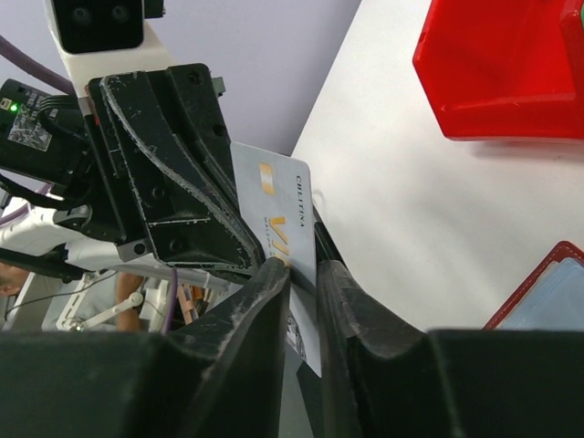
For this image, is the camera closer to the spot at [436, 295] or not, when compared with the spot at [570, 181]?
No
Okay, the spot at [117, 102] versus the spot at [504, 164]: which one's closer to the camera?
The spot at [117, 102]
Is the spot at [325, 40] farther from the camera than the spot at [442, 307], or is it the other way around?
The spot at [325, 40]
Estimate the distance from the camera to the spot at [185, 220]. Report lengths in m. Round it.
0.21 m
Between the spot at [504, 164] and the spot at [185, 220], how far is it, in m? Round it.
0.22 m
